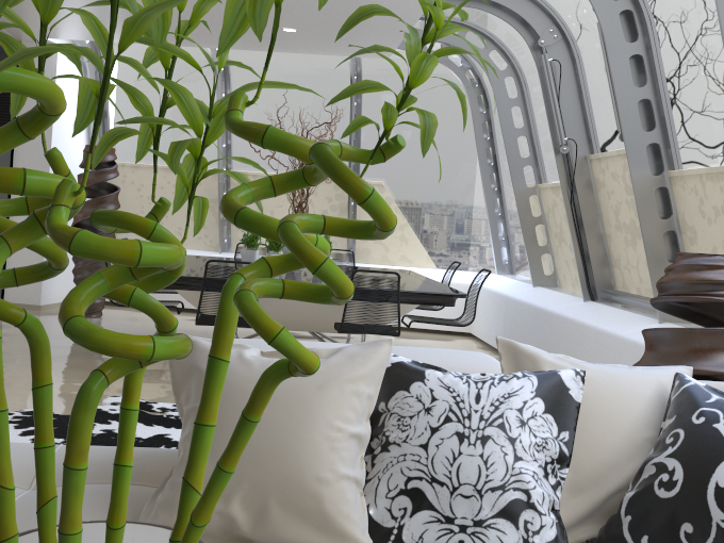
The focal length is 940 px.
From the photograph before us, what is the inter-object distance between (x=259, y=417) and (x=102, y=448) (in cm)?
237

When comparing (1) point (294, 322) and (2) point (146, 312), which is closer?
(2) point (146, 312)

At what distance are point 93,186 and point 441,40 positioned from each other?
13.6 ft

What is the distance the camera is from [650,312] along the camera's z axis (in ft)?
22.1

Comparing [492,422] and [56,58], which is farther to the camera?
[56,58]

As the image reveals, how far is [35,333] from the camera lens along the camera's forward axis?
95 centimetres

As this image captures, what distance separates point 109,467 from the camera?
2824 millimetres

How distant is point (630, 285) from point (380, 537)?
17.9ft

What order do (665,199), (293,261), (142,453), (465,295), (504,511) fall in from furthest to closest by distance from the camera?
(465,295) > (665,199) > (142,453) > (504,511) > (293,261)

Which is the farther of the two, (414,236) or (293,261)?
(414,236)

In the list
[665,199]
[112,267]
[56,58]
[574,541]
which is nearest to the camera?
[112,267]

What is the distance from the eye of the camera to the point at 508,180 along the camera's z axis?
414 inches

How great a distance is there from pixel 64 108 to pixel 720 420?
1891mm

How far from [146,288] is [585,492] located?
168 centimetres

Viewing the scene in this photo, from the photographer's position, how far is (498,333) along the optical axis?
9481mm

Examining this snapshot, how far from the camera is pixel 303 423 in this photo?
2261 millimetres

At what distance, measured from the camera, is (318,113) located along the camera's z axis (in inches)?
435

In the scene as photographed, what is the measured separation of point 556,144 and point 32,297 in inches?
240

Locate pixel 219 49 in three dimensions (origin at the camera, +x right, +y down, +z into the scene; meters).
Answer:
(-0.15, -0.24, 1.01)

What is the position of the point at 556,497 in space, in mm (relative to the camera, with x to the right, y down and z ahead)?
(474, 552, 2295)

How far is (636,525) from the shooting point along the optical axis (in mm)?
2250

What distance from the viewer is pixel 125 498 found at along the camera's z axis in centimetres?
98

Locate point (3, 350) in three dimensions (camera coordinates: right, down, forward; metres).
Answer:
(-2.84, 0.63, 7.74)
